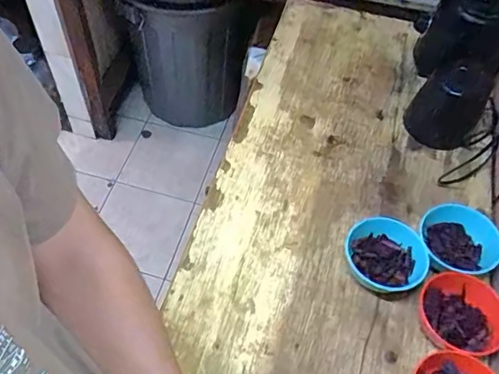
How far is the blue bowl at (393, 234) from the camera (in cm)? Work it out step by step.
Edges: (344, 254), (428, 254)
Physical span: about 12.2 cm
Span in pixels = 428 - 344 = 84 px
Focal length: about 490 px
Distance from the camera = focal length * physical span / span in pixels = 490 * 12.2 / 84 = 71.2 cm
